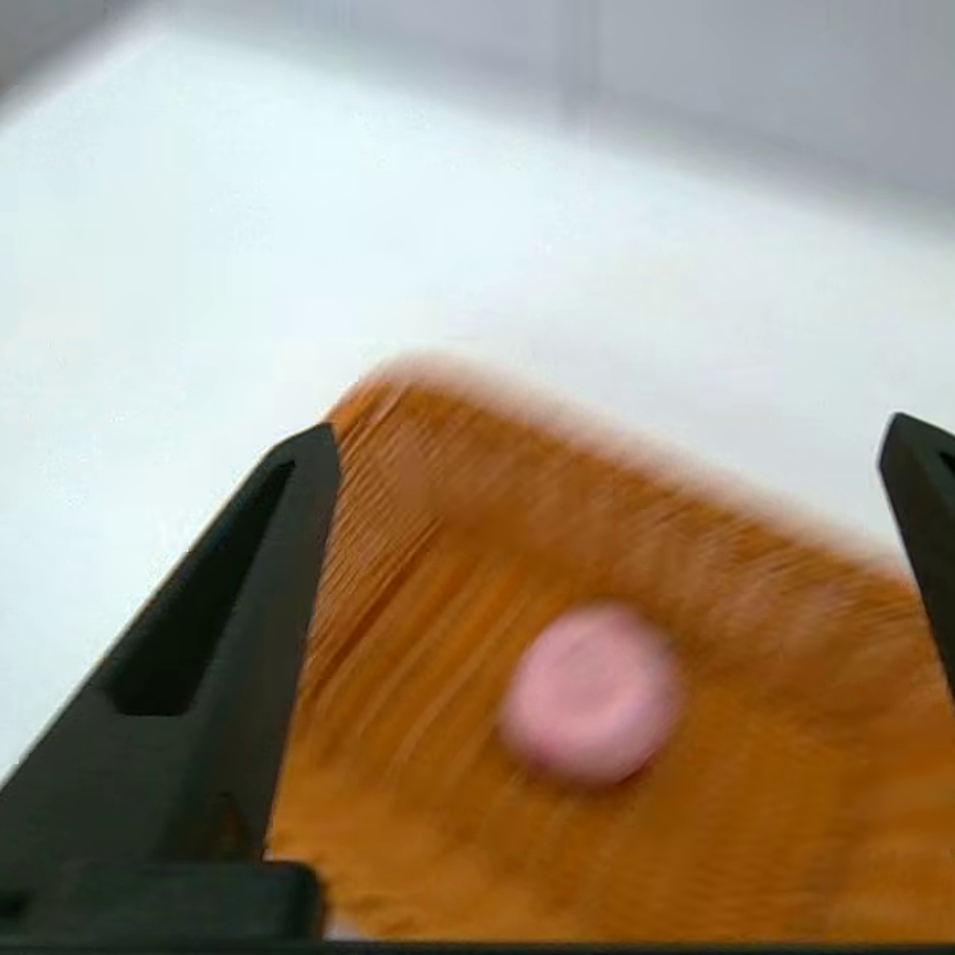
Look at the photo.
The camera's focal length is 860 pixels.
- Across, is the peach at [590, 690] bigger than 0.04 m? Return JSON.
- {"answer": true}
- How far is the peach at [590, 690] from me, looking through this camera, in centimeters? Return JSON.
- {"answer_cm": 31.4}
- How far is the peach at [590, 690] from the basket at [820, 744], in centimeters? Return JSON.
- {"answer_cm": 10.1}
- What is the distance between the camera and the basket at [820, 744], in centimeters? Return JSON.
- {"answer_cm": 34.1}
